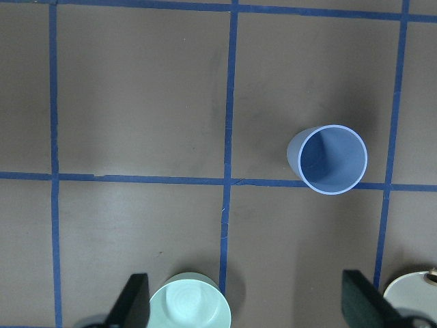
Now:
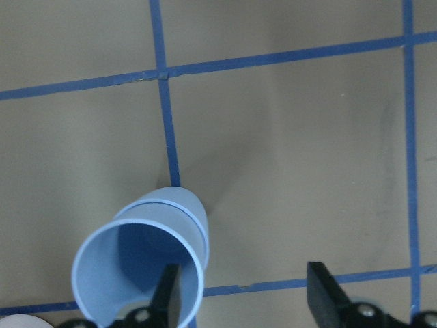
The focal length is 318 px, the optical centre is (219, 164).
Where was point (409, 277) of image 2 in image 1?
[222, 185]
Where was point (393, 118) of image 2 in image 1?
[219, 63]
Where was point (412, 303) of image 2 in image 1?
[224, 206]
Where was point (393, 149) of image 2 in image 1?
[218, 87]
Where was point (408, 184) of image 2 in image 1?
[226, 114]
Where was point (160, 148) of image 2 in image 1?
[44, 58]
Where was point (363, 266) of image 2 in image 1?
[189, 172]
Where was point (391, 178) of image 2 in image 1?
[214, 107]
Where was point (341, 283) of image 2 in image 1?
[172, 183]
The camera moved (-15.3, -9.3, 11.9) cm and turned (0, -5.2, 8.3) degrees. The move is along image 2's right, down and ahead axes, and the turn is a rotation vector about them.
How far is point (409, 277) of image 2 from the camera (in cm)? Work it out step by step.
In image 1: (222, 185)
Lens distortion: small
Without the rotation = (222, 185) rotated by (0, 5.2, -8.3) degrees = (254, 182)
Parallax in x = 254 - 409 = -155 px
Pixels from centre = 254 - 219 = 35 px
Depth = (focal length × move right - pixels from centre × move ahead) / parallax = (318 × (-15.3) - 35 × 11.9) / (-155) = (-4865.4 - 416.5) / (-155) = -5281.9 / (-155) = 34.1 cm
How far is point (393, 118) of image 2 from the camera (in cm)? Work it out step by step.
In image 1: (219, 63)
Lens distortion: small
Without the rotation = (219, 63) rotated by (0, 5.2, -8.3) degrees = (233, 62)
Parallax in x = 233 - 393 = -160 px
Pixels from centre = 233 - 219 = 14 px
Depth = (focal length × move right - pixels from centre × move ahead) / parallax = (318 × (-15.3) - 14 × 11.9) / (-160) = (-4865.4 - 166.6) / (-160) = -5032 / (-160) = 31.4 cm
